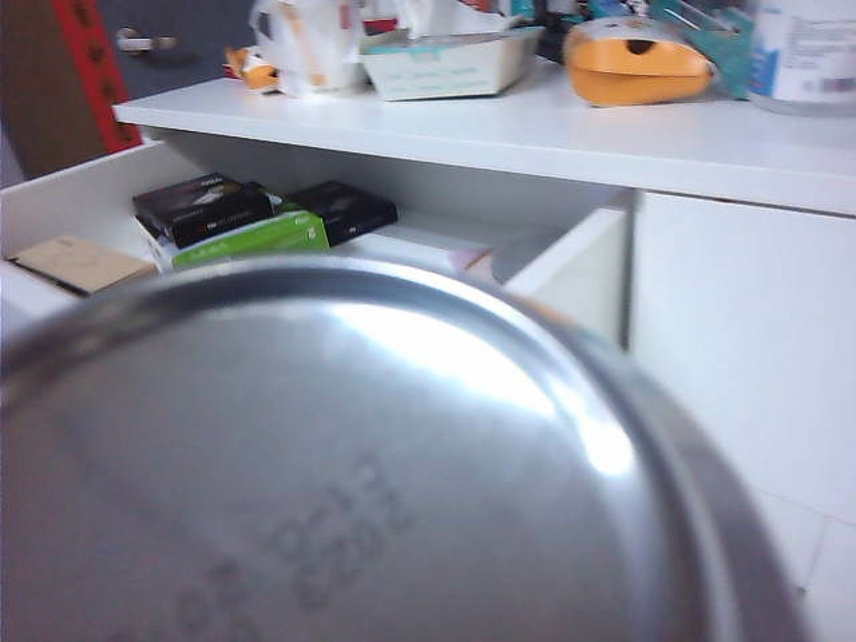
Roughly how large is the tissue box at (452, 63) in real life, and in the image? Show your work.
Physical size ≈ 13.9 cm
Opposite edges: (365, 65), (529, 62)
Size in pixels = √((529 − 365)² + (65 − 62)²) = 164 px
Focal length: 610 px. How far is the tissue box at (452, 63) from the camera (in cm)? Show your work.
Depth = focal length × physical size ÷ size in pixels = 610 × 13.9 ÷ 164 = 51.7 cm
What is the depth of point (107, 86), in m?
1.709
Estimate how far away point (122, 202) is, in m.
0.653
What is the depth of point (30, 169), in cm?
157.1
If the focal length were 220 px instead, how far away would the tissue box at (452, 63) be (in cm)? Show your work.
Depth = focal length × physical size ÷ size in pixels = 220 × 13.9 ÷ 164 = 18.6 cm
